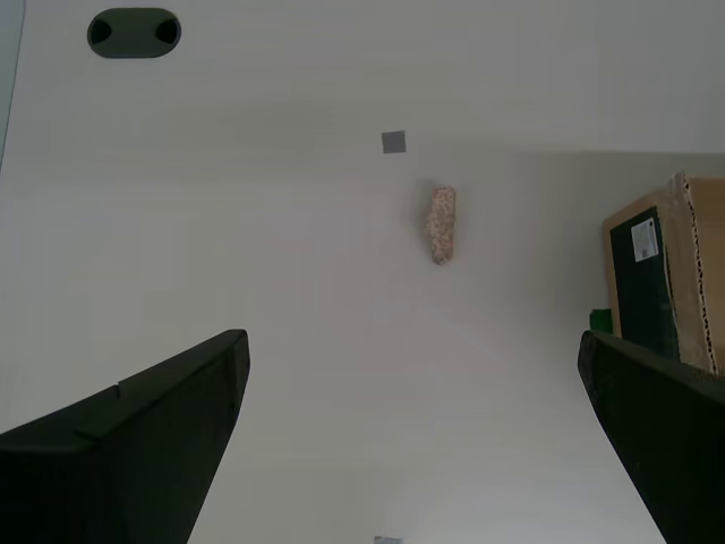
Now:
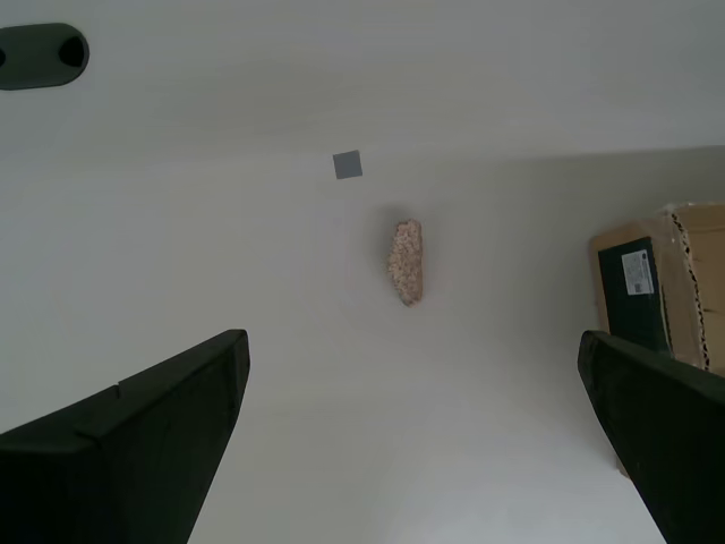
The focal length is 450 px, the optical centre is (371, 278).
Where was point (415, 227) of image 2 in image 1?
[451, 193]
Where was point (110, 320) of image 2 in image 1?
[171, 257]
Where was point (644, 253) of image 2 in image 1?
[650, 221]
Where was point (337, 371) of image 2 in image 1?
[370, 318]
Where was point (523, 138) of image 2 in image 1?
[548, 132]
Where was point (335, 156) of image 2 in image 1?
[384, 134]
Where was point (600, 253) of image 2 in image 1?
[612, 231]
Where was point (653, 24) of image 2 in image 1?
[664, 47]
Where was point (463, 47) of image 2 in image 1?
[500, 53]
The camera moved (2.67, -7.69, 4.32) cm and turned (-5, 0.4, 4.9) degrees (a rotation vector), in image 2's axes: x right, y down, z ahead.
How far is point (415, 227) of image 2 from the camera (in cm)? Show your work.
Match in image 1: (451, 193)
Lens distortion: small
With the camera's turn undone = (451, 193) rotated by (5, -0.4, -4.9) degrees = (440, 145)
Parallax in y = 145 − 227 = -82 px
Pixels from centre = 145 − 278 = -133 px
Depth = (focal length × move down − pixels from centre × move ahead) / parallax = (450 × (-7.69) − (-133) × 4.32) / (-82) = (-3460.5 − (-574.56)) / (-82) = -2885.94 / (-82) = 35.2 cm
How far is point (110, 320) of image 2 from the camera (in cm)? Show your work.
Match in image 1: (171, 257)
Lens distortion: small
With the camera's turn undone = (171, 257) rotated by (5, -0.4, -4.9) degrees = (163, 235)
Parallax in y = 235 − 320 = -85 px
Pixels from centre = 235 − 278 = -43 px
Depth = (focal length × move down − pixels from centre × move ahead) / parallax = (450 × (-7.69) − (-43) × 4.32) / (-85) = (-3460.5 − (-185.76)) / (-85) = -3274.74 / (-85) = 38.5 cm
